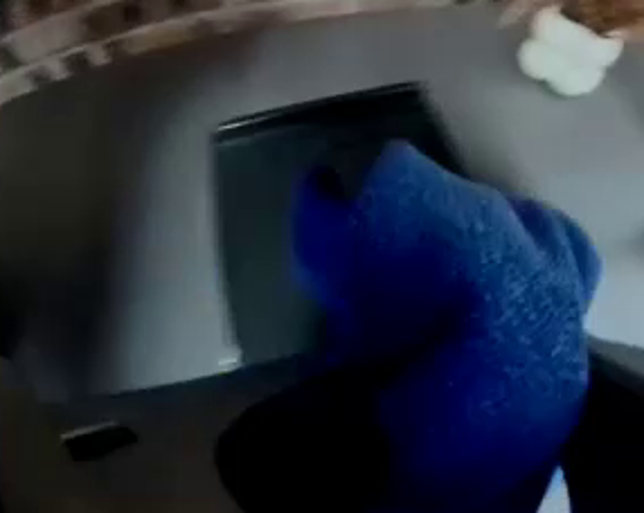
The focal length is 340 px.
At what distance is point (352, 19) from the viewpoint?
1.175 feet

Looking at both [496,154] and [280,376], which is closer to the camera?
[280,376]

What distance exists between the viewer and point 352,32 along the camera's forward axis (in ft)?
1.142

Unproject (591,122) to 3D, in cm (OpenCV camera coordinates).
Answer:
(28.0, -13.7, 26.3)

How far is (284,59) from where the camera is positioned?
0.342m

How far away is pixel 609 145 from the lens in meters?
0.251

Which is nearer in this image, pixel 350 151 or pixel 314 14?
pixel 350 151

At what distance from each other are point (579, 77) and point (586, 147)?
80mm

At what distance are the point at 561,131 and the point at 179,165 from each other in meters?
0.370

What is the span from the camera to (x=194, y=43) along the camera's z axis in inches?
14.63

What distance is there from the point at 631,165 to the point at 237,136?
14.44 inches

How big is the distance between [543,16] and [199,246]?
1.248 feet

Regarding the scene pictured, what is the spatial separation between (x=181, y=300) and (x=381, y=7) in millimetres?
502

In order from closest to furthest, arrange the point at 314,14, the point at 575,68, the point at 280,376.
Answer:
the point at 280,376 → the point at 575,68 → the point at 314,14

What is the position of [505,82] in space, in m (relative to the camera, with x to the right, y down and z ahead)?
(0.188, -0.188, 0.297)

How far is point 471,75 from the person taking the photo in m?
0.306

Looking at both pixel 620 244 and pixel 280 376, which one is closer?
pixel 280 376

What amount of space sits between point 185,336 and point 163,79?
0.265 metres

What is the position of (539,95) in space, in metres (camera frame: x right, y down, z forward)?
(0.225, -0.171, 0.284)

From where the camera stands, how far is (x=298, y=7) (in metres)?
0.458

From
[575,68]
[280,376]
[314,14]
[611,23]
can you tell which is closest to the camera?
[280,376]

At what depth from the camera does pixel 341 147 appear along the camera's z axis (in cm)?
21.3

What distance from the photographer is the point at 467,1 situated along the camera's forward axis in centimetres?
44.0
